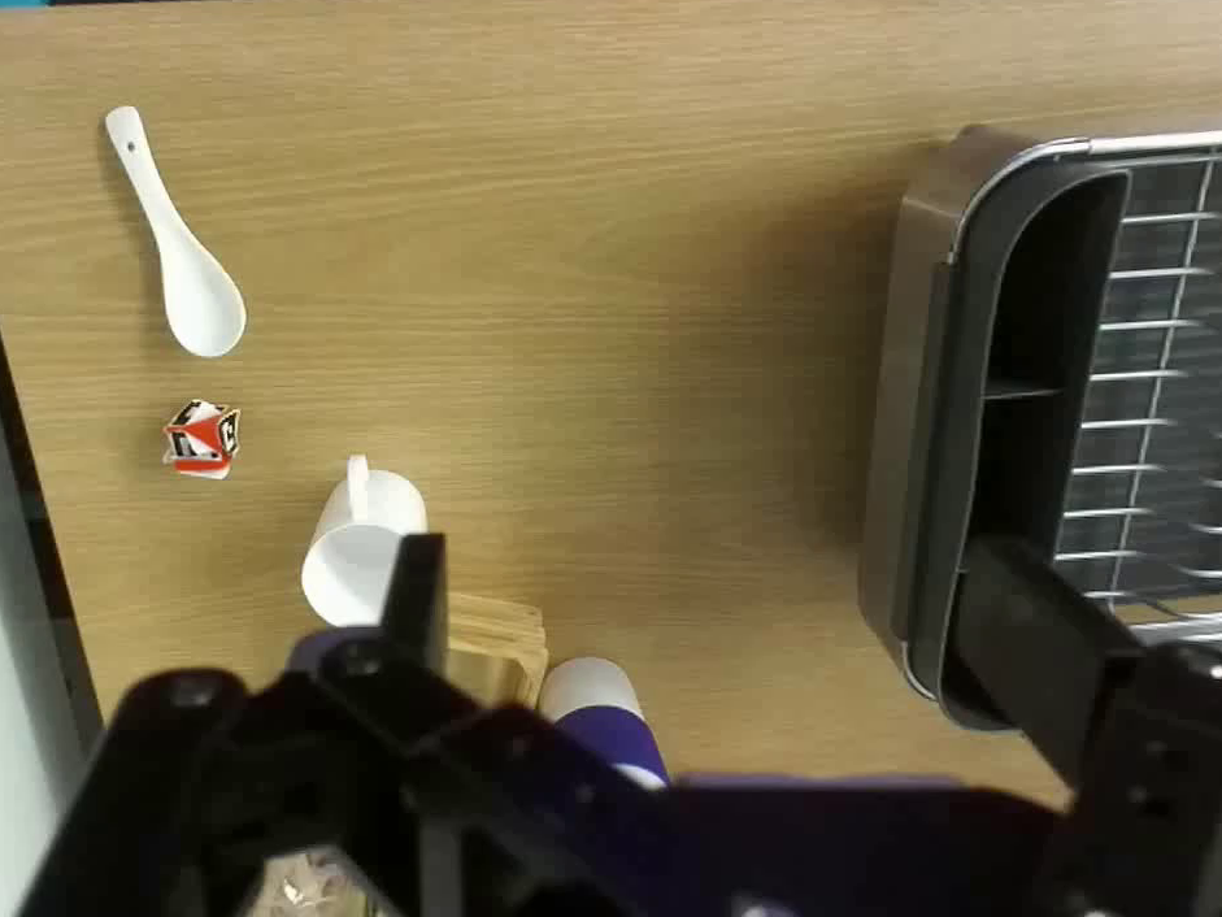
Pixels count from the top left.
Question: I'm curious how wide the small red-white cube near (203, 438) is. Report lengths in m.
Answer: About 0.041 m.

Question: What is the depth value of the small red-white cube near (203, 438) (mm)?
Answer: I'd estimate 555 mm.

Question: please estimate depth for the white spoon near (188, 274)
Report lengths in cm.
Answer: Depth: 54.2 cm.

